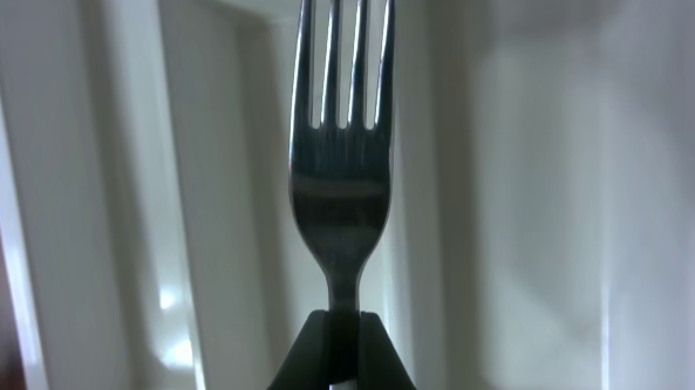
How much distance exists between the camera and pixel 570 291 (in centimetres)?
18.2

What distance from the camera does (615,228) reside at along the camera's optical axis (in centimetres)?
17.0

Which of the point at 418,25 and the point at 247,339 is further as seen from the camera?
the point at 247,339

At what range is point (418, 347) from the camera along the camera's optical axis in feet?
0.670

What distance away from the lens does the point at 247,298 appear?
0.703 feet

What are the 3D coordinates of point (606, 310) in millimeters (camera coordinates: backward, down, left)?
(-178, 54, -120)

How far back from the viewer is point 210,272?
7.49 inches

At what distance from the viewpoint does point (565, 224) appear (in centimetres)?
17.9

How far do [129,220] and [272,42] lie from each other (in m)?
0.145

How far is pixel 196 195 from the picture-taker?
184 mm

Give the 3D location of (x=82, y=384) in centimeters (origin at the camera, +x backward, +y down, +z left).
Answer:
(-22.2, 11.3, 15.8)

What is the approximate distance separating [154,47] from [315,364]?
0.726 ft

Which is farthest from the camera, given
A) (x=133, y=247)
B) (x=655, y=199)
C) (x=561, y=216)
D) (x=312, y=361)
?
(x=133, y=247)

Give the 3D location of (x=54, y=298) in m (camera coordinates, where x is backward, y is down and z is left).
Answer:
(-0.211, 0.058, 0.166)

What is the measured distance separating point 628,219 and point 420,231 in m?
0.090

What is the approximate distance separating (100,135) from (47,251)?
0.246 ft

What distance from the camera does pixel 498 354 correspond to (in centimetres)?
19.5

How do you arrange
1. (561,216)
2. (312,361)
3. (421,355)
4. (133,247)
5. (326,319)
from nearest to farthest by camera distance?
(312,361) < (326,319) < (561,216) < (421,355) < (133,247)

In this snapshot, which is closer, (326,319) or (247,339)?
(326,319)

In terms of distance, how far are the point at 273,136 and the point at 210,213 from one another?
5.4cm

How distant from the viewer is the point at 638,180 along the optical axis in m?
0.161
